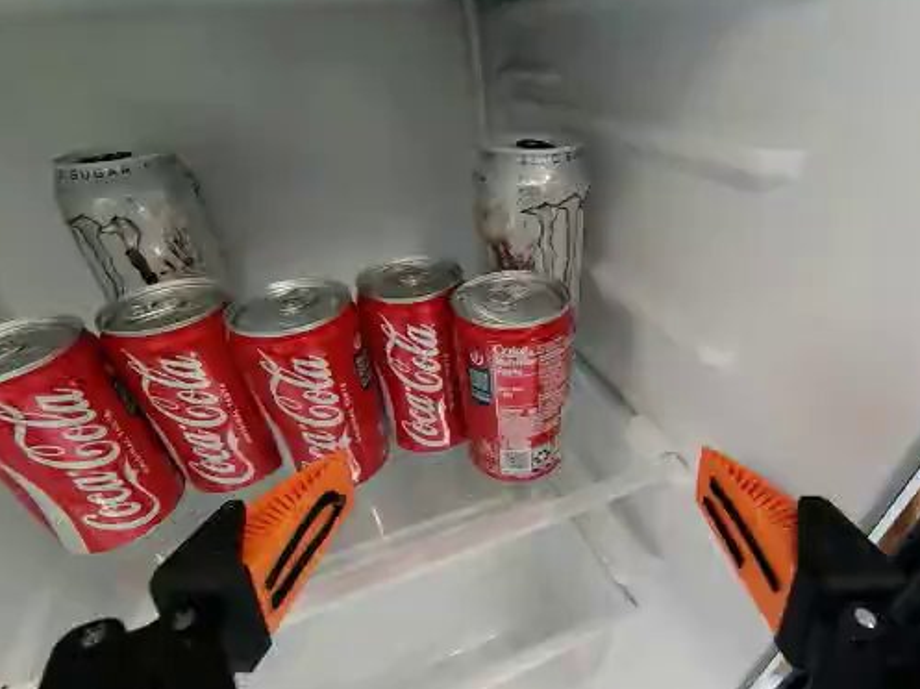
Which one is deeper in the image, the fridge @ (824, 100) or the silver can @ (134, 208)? the silver can
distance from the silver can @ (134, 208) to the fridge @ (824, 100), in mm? 303 mm
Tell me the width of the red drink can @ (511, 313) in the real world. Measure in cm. 5.3 cm
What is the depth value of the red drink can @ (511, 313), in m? 0.197 m
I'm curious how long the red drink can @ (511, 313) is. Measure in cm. 10.9 cm
